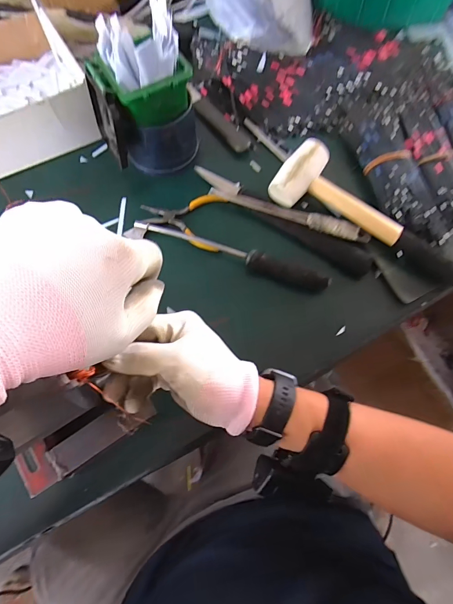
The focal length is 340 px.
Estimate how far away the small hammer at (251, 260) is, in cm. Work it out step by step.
Opposite edges: (135, 221), (327, 288)
True size across the line of sight ≈ 25.0 cm
Size in pixels = √((327 - 135)² + (288 - 221)²) = 203 px
Depth = focal length × true size / size in pixels = 340 × 25.0 / 203 = 41.9 cm
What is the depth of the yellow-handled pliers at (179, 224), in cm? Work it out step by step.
Opposite edges: (141, 206), (218, 251)
True size across the line of sight ≈ 11.8 cm
Size in pixels = √((218 - 141)² + (251 - 206)²) = 89 px
Depth = focal length × true size / size in pixels = 340 × 11.8 / 89 = 45.1 cm
